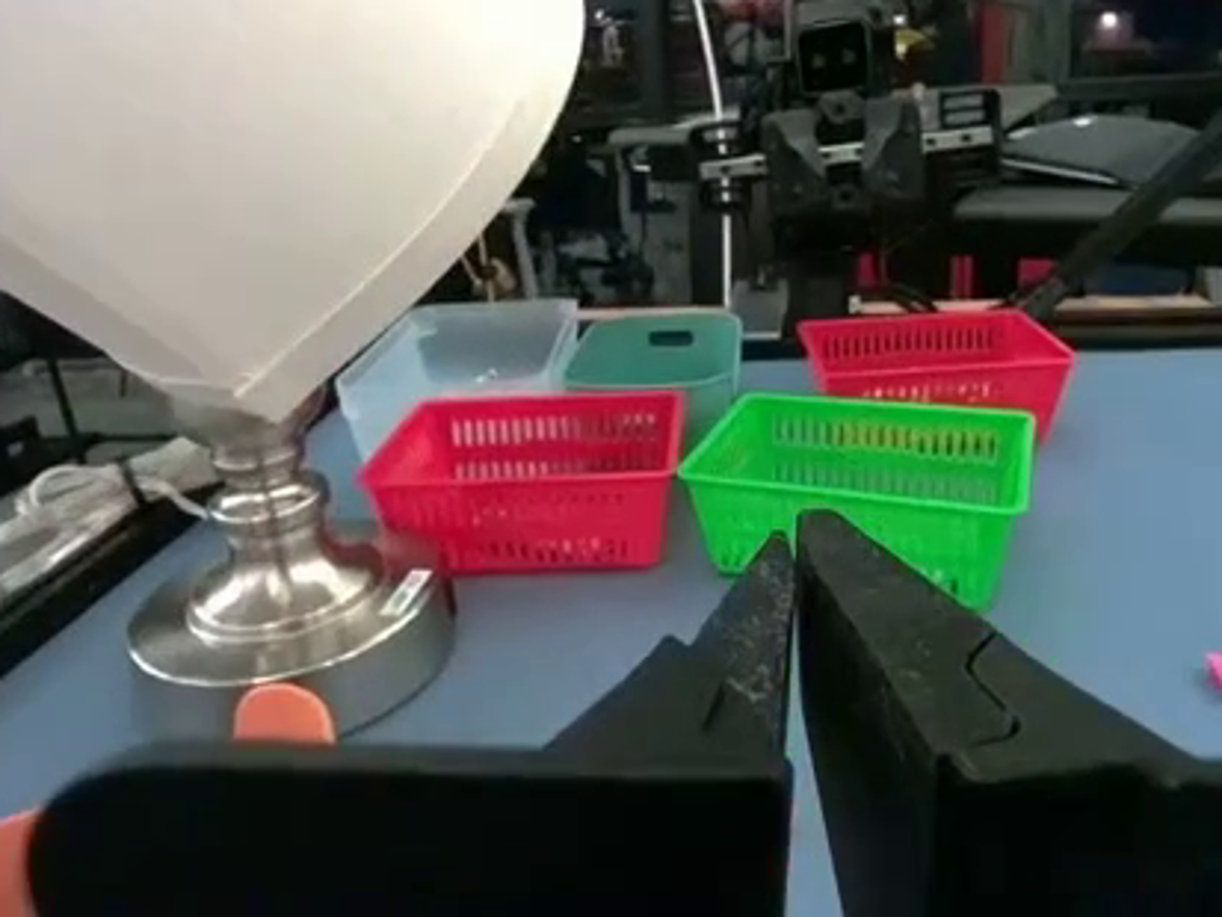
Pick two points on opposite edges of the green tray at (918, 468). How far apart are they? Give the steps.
Actual span ≈ 14.5 cm
Opposite edges: (683, 481), (1022, 512)
Apparent span = √((1022 − 683)² + (512 − 481)²) = 340 px
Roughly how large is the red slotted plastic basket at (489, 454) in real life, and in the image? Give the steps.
Actual span ≈ 14.1 cm
Opposite edges: (368, 489), (673, 479)
Apparent span = √((673 − 368)² + (489 − 479)²) = 305 px
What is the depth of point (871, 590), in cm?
8.4
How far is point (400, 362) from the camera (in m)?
0.676
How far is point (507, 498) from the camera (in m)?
0.450
